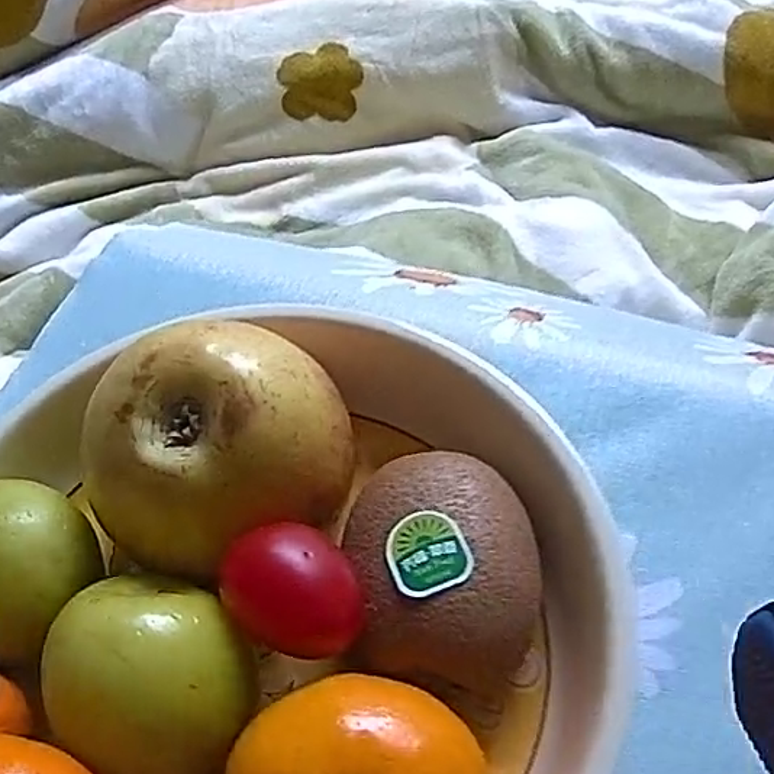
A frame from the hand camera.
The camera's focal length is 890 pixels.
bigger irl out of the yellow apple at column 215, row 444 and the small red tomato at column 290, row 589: the yellow apple
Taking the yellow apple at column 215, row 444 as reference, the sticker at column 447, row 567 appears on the right side in the photo.
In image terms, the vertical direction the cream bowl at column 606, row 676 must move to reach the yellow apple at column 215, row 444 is up.
